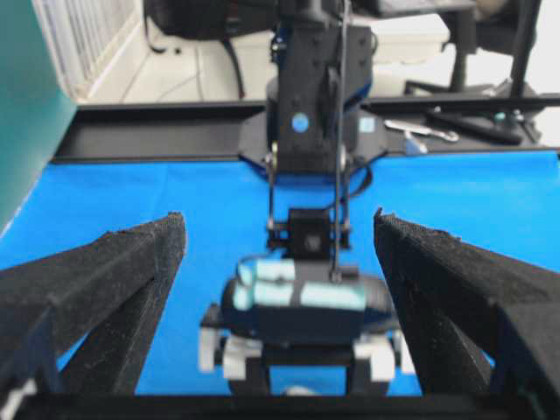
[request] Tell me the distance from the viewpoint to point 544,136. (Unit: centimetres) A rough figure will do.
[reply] 80 cm.
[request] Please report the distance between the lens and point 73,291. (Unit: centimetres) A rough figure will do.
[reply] 10 cm.
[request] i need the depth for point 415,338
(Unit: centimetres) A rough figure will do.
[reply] 13 cm.
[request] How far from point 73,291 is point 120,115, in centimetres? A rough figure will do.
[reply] 85 cm.
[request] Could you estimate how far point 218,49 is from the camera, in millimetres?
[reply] 1428 mm.
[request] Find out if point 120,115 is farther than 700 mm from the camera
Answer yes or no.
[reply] Yes.
